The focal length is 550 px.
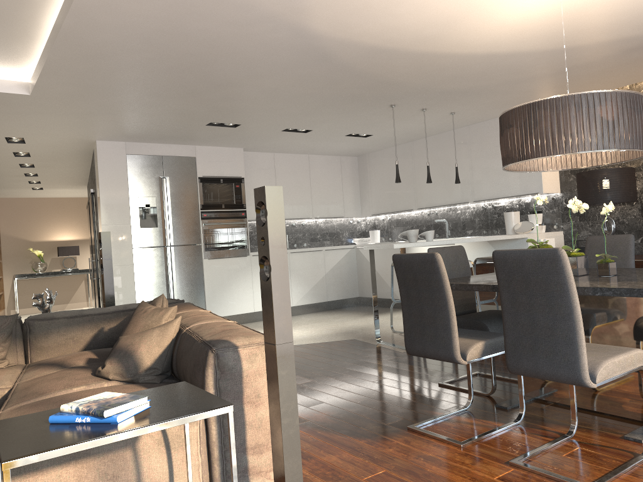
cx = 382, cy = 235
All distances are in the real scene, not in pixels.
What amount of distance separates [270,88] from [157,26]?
5.26ft

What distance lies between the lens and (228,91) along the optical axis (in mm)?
5067

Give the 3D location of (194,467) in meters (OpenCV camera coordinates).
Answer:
(-0.75, 0.93, 2.21)

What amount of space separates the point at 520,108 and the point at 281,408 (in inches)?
77.6

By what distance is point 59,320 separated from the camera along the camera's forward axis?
383cm

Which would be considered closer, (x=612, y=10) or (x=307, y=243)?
(x=612, y=10)

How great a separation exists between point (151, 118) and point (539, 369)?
505 centimetres

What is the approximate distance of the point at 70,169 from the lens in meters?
8.65

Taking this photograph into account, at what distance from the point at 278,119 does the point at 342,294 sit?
3429 mm

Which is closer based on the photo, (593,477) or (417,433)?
(593,477)

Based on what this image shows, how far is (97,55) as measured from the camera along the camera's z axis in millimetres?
3941

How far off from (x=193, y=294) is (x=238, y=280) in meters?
0.65

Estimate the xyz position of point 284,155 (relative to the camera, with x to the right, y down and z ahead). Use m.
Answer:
(-1.52, -1.25, 8.57)

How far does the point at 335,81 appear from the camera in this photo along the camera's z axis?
16.3 feet

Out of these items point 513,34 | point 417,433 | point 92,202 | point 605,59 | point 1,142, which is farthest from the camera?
point 92,202

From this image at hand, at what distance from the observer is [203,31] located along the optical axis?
364 cm

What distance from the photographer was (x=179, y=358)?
269cm

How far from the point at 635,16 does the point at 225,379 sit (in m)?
3.64

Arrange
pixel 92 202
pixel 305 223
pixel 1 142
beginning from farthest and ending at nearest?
pixel 305 223, pixel 92 202, pixel 1 142

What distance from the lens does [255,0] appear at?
324 centimetres

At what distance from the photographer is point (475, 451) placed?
104 inches

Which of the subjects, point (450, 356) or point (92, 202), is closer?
point (450, 356)

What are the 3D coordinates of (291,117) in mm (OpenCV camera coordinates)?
(-1018, -1334, 6218)
